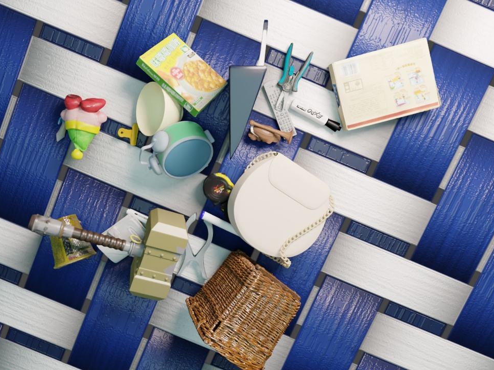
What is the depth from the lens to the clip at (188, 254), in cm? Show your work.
Edges: (209, 222), (198, 281)
True span across the view: about 14.4 cm
Span in the image = sqrt((209 - 198)^2 + (281 - 222)^2) = 60 px
Focal length: about 470 px
Depth = focal length * true span / span in the image = 470 * 14.4 / 60 = 112.8 cm
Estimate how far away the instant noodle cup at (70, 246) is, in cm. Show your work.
Edges: (59, 217), (75, 262)
True span across the view: about 11.0 cm
Span in the image = sqrt((75 - 59)^2 + (262 - 217)^2) = 48 px
Depth = focal length * true span / span in the image = 470 * 11.0 / 48 = 107.7 cm
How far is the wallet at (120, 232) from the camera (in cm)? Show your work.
Edges: (105, 255), (145, 215)
True span across the view: about 13.3 cm
Span in the image = sqrt((145 - 105)^2 + (255 - 215)^2) = 57 px
Depth = focal length * true span / span in the image = 470 * 13.3 / 57 = 109.7 cm
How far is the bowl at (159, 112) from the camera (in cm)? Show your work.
Edges: (151, 81), (151, 136)
True span across the view: about 12.1 cm
Span in the image = 136 - 81 = 55 px
Depth = focal length * true span / span in the image = 470 * 12.1 / 55 = 103.4 cm
